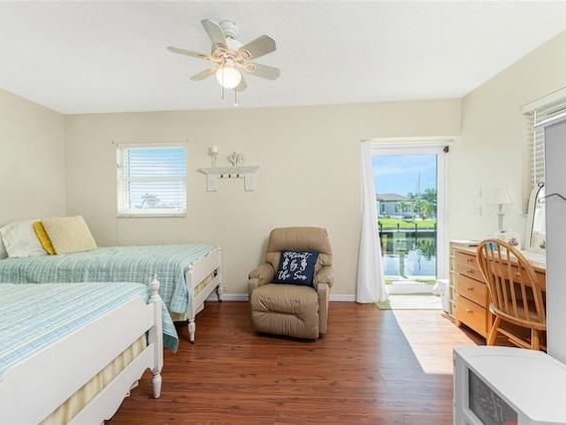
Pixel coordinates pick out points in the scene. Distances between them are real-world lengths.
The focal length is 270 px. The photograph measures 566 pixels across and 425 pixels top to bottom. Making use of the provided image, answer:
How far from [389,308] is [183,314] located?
91.7 inches

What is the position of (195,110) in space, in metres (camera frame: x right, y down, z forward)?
(-1.17, -1.37, 3.54)

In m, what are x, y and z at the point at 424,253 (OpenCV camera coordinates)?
(1.99, 0.58, 3.82)

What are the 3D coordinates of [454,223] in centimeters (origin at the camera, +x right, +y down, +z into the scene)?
(220, 15, 351)

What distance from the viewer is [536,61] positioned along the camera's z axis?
7.73ft

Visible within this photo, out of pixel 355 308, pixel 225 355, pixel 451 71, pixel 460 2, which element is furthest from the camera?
pixel 355 308

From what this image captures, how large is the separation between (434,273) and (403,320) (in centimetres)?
128

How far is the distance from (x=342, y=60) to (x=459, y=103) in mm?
1925

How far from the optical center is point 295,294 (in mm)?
2471

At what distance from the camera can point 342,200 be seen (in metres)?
3.52

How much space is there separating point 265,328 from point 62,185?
11.1ft

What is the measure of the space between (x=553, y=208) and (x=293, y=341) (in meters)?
2.07

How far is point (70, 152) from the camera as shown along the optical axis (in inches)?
141

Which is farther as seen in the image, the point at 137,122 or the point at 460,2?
the point at 137,122

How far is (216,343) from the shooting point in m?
2.42

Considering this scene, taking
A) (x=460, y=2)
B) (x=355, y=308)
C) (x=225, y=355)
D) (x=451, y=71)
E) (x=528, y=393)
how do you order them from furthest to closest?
1. (x=355, y=308)
2. (x=451, y=71)
3. (x=225, y=355)
4. (x=460, y=2)
5. (x=528, y=393)

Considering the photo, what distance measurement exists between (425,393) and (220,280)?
2.43 metres

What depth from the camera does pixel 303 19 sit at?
1.90 meters

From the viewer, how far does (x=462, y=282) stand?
2.67 m

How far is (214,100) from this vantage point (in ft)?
10.7

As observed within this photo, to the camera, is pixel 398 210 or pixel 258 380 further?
pixel 398 210

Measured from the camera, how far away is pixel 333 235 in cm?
352

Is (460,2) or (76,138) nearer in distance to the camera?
(460,2)
